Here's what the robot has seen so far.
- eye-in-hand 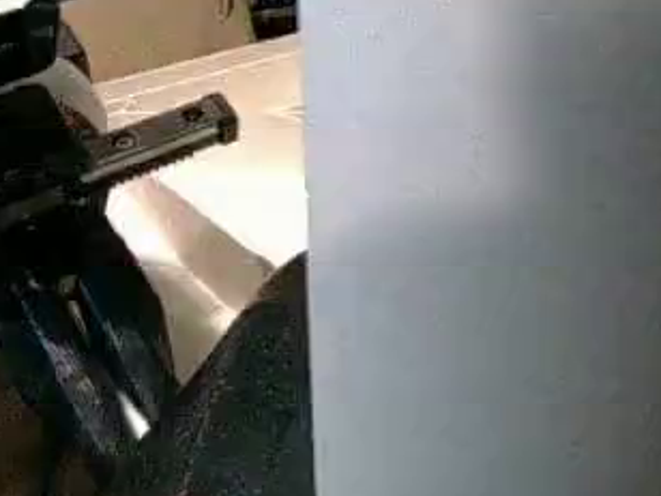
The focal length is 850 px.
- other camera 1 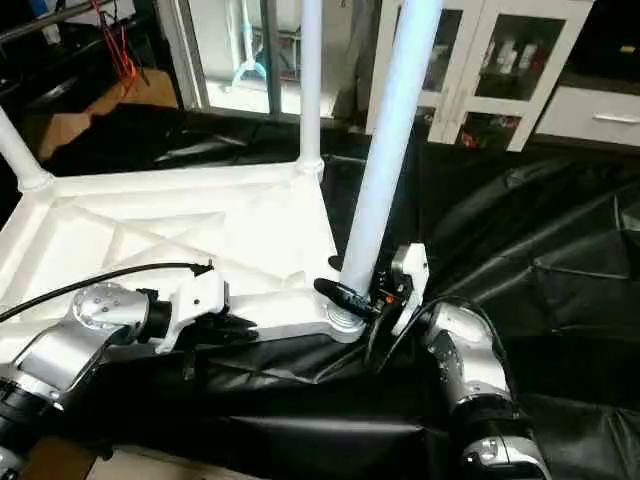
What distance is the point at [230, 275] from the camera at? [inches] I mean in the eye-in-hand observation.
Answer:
Approx. 12.2 inches
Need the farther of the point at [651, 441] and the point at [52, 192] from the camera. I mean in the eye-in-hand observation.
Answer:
The point at [52, 192]
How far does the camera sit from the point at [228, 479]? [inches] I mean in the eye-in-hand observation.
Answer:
Approx. 2.7 inches
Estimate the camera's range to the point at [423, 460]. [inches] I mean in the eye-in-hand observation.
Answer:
Approx. 2.3 inches
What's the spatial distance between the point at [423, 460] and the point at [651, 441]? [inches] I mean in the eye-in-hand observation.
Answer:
Approx. 0.6 inches
